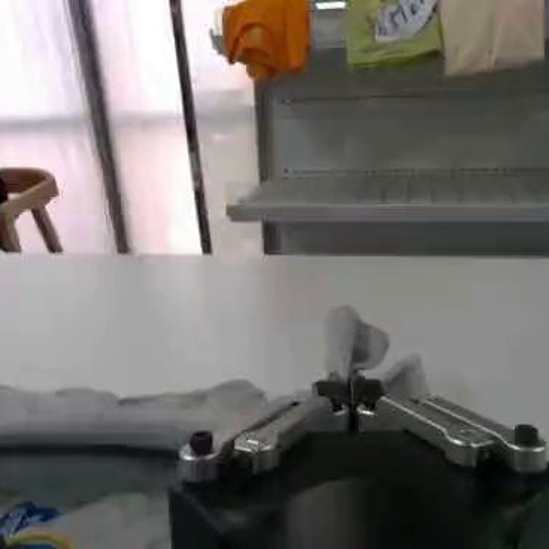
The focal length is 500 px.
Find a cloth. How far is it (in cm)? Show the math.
Position in the image: (494, 29)
Endpoints: (442, 38), (543, 38)
Size in pixels = 543 - 442 = 101 px
Physical size ≈ 19.0 cm
Depth = focal length × physical size / size in pixels = 500 × 19.0 / 101 = 94.1 cm
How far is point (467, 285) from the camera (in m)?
0.487
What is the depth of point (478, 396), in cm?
31.2
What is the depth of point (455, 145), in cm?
137.0
